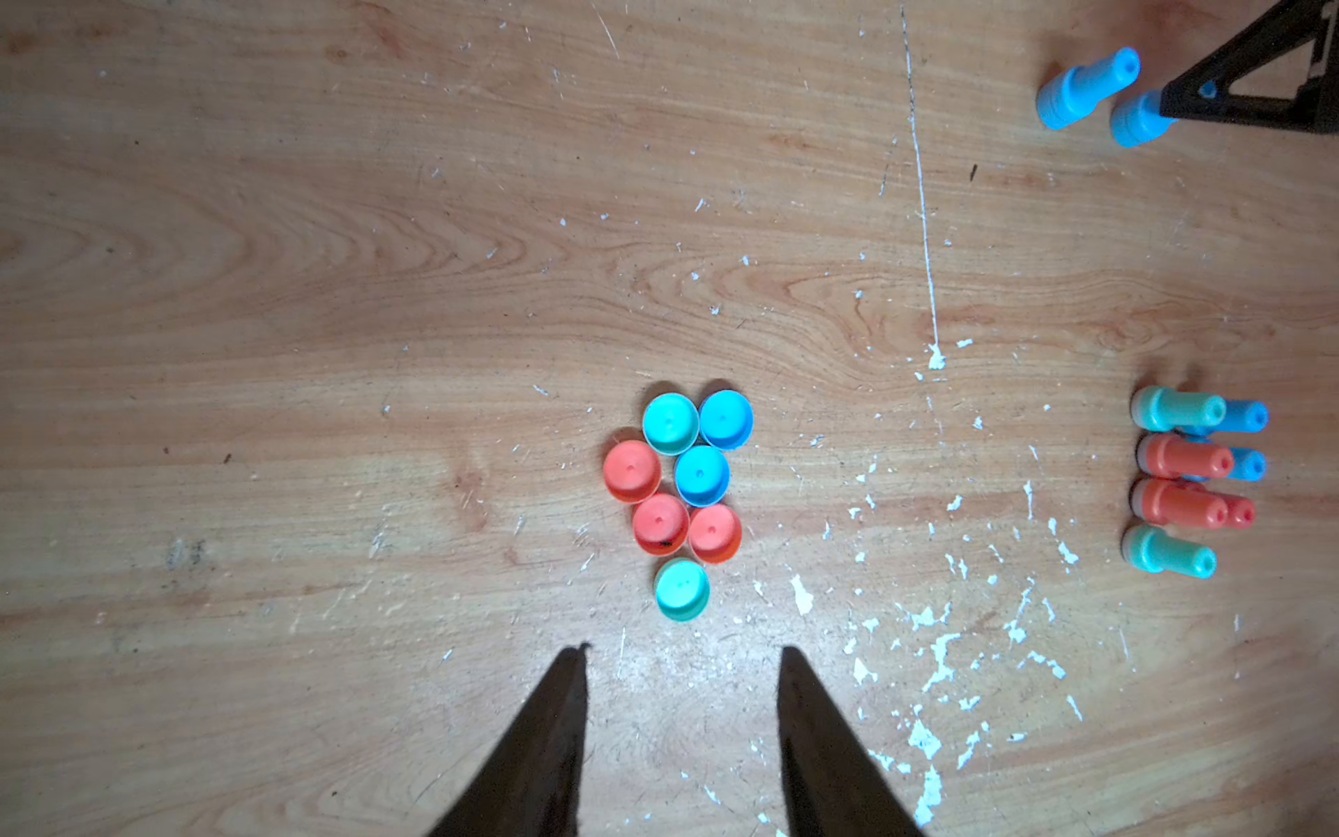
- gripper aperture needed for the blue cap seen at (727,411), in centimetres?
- 2.6 cm
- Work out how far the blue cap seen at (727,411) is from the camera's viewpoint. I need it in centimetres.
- 22.5 cm
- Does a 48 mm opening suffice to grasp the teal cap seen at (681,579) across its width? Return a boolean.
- True
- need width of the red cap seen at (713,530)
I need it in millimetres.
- 26 mm
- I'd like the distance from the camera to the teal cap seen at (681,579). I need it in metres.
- 0.220 m
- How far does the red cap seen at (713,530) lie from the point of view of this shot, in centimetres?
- 22.4 cm
